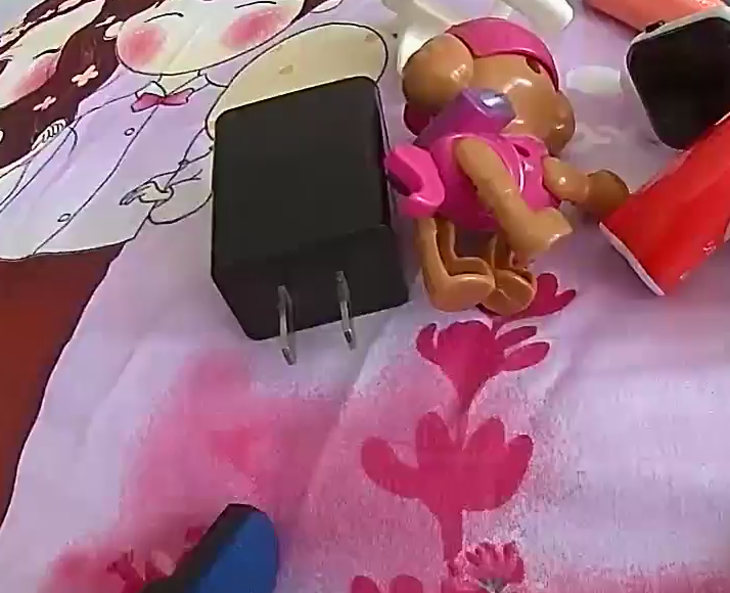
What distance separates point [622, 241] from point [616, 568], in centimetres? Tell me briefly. roughly 6.4 cm
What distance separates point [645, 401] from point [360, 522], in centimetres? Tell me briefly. roughly 5.8 cm
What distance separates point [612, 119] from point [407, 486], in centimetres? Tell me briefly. roughly 11.8 cm
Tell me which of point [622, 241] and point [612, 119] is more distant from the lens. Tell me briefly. Point [612, 119] is further away.
